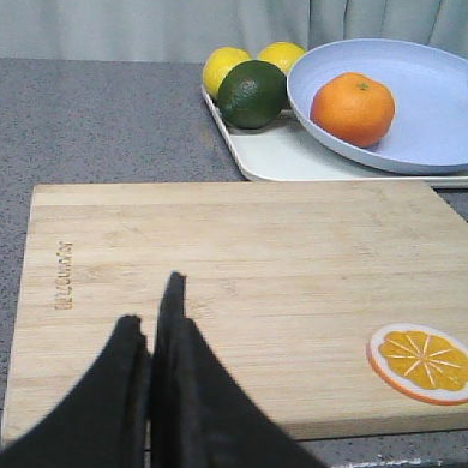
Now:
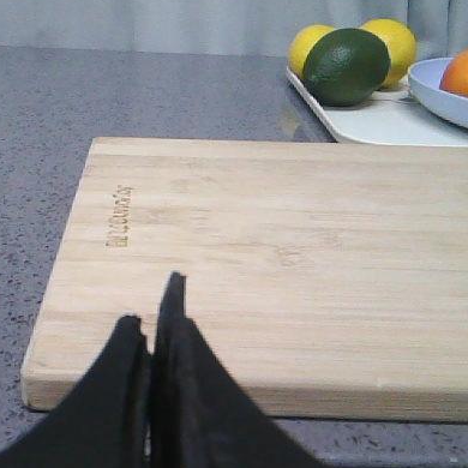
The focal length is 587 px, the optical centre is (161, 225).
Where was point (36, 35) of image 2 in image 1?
out of view
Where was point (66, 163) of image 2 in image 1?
[11, 209]
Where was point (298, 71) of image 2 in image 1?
[212, 94]
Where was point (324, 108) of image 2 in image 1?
[234, 137]
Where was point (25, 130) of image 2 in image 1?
out of view
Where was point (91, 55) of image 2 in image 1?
[21, 67]
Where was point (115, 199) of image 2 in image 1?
[58, 258]
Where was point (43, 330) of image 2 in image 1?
[13, 397]
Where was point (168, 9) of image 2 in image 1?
[92, 20]
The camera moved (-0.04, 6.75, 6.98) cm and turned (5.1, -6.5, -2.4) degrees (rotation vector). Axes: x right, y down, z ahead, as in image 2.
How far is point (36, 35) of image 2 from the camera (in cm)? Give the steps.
Match in image 1: out of view, so can't triangulate
Depth ≈ 74.5 cm
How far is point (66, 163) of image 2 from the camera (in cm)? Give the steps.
Match in image 1: (11, 209)
Lens distortion: small
Corrected for the turn = (11, 209) rotated by (-5.1, 6.5, 2.4) degrees = (80, 256)
Disparity in y = 256 − 163 = 93 px
Pixels from centre = 256 − 225 = 31 px
Depth = (focal length × move down − pixels from centre × move ahead) ÷ disparity = (587 × 6.75 − 31 × 6.98) ÷ 93 = (3962.25 − 216.38) ÷ 93 = 3745.87 ÷ 93 = 40.3 cm
